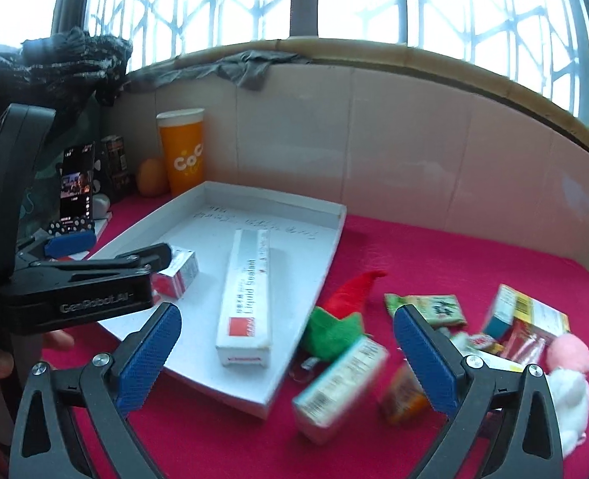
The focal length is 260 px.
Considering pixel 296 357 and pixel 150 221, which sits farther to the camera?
pixel 150 221

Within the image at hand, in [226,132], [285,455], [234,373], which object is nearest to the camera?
[285,455]

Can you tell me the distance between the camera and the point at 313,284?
283 millimetres

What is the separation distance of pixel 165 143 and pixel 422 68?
444mm

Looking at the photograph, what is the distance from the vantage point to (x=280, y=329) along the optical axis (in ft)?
0.748

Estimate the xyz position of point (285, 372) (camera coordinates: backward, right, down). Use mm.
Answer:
(-180, -6, 103)

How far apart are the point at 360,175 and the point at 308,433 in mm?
371

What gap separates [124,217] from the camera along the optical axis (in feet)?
1.264

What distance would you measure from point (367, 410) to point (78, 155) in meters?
0.528

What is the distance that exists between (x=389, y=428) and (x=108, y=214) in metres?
0.504

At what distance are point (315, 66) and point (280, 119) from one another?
0.109 meters

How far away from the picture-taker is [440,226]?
40.6 centimetres

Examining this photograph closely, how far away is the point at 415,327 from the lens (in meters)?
0.089

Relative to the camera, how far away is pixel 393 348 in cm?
21.4

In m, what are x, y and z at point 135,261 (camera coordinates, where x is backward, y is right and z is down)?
(-0.123, -0.089, 0.012)

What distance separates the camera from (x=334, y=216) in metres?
0.381

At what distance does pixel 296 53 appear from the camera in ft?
1.134

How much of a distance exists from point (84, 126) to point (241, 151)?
393mm

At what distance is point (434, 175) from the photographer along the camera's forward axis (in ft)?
1.211

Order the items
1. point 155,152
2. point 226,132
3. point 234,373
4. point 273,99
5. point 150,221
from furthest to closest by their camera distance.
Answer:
point 155,152 → point 226,132 → point 273,99 → point 150,221 → point 234,373

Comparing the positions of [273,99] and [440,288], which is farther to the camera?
[273,99]

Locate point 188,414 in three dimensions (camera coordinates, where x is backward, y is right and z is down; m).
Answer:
(-0.153, -0.081, 0.136)

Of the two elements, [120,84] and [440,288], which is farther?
[120,84]
